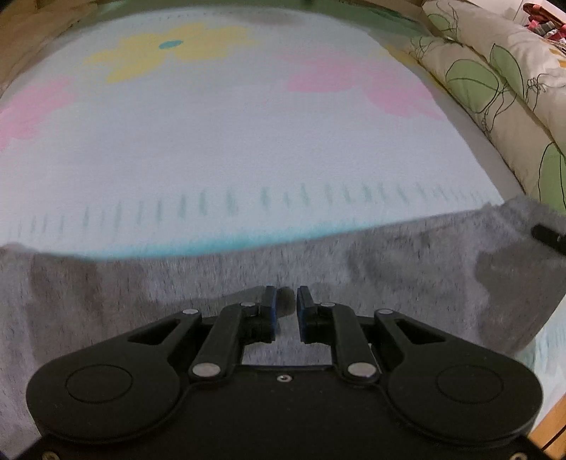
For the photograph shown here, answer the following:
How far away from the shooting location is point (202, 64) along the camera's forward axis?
0.907 ft

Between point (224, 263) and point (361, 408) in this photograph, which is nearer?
point (361, 408)

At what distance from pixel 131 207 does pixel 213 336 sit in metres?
0.150

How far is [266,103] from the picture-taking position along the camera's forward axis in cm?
25.0

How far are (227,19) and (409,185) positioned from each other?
47.6cm

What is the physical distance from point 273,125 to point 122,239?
0.167 meters

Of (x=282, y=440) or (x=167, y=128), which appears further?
(x=167, y=128)

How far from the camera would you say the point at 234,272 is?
162mm

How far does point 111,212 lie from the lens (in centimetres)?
17.3

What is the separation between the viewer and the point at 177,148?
0.682 ft

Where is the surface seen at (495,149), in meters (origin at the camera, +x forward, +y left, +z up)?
(0.314, -0.347, 0.143)

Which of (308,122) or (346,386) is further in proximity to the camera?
(308,122)

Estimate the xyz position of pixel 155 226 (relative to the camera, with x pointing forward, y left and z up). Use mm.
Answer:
(172, 94, 6)

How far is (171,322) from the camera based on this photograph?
0.087 m

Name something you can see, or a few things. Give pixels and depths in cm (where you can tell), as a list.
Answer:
- pastel play mat [230, 142]: 21.7 cm
- grey pants [389, 269]: 17.9 cm
- leaf-print quilt [495, 81]

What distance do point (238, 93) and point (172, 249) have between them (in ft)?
0.616

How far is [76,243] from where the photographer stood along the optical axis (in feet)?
0.511

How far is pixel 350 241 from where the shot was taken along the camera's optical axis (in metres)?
0.185
